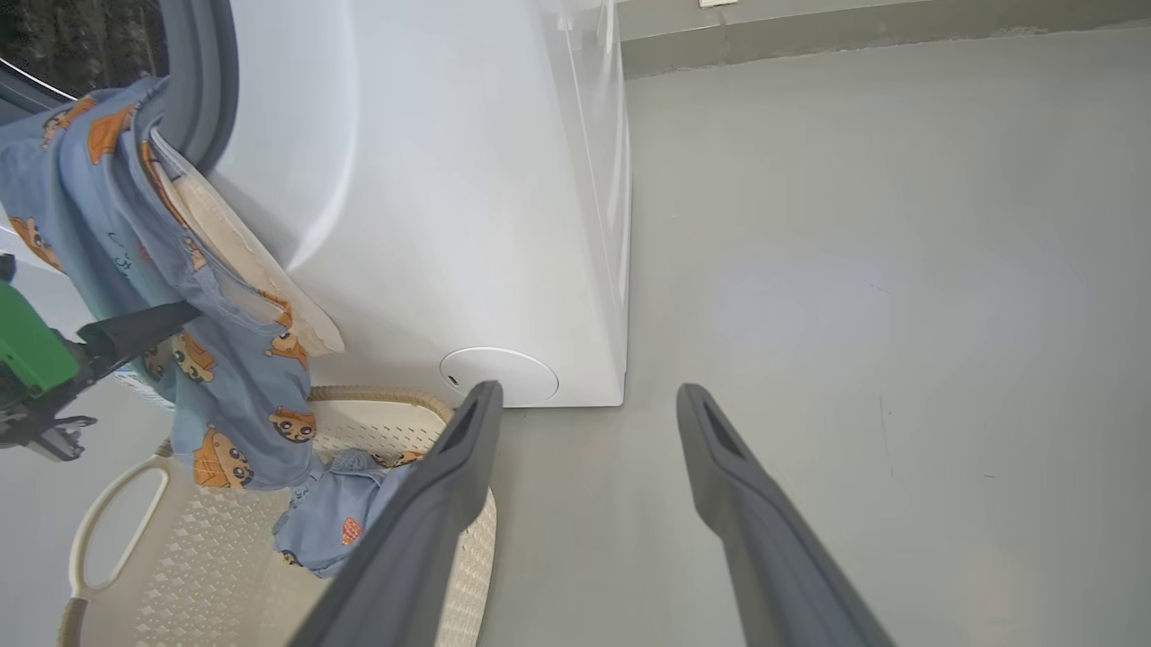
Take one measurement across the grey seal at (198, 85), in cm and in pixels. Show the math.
Physical span ≈ 3.4 cm
Endpoints: (170, 86), (239, 85)
Apparent span = √((239 − 170)² + (86 − 85)²) = 69 px
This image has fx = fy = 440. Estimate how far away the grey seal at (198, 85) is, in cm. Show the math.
Depth = focal length × physical span / apparent span = 440 × 3.4 / 69 = 21.7 cm
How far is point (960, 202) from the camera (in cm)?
50.2
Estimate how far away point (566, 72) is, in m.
0.197
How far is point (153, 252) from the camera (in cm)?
24.8
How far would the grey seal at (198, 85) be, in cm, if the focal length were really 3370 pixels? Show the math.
Depth = focal length × physical span / apparent span = 3370 × 3.4 / 69 = 166.1 cm
